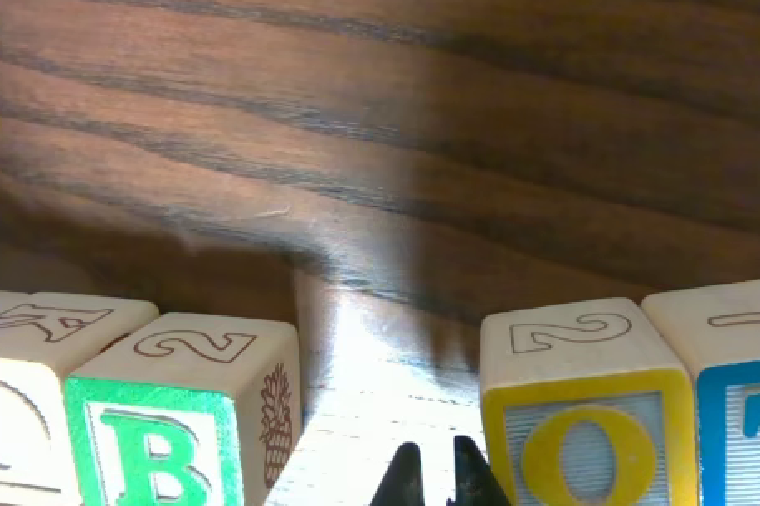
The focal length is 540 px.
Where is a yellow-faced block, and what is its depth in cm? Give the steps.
Pixel: (586, 389)
Edges: (484, 428), (692, 415)
Apparent size = sqrt((692 - 484)^2 + (428 - 415)^2) = 208 px
True size ≈ 2.9 cm
Distance from the camera = focal length * true size / apparent size = 540 * 2.9 / 208 = 7.5 cm
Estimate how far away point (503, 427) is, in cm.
8.0
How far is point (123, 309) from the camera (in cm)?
10.8
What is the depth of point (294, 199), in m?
0.10
